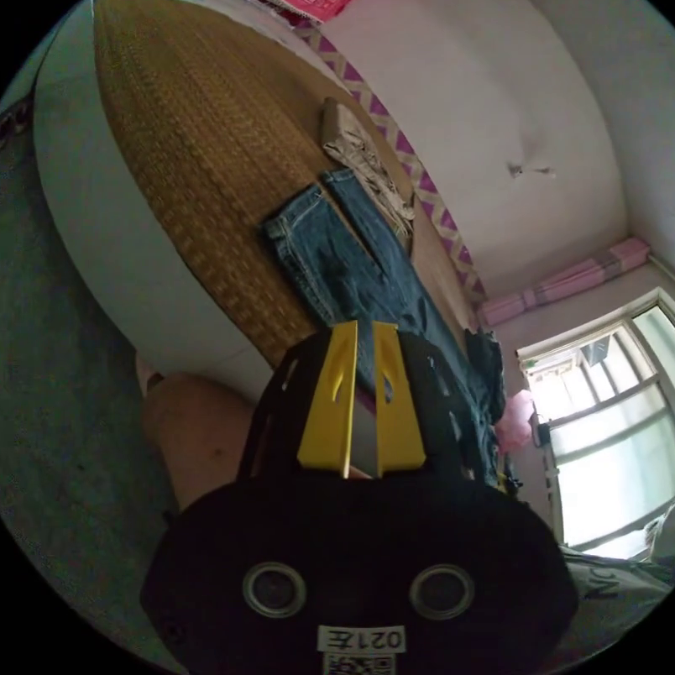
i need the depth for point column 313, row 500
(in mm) 50mm
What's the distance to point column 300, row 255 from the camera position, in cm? 25.7cm
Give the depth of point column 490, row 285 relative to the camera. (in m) 2.217m
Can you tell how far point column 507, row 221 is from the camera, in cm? 173.7cm
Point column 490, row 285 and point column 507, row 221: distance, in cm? 72.6cm
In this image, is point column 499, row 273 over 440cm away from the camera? No
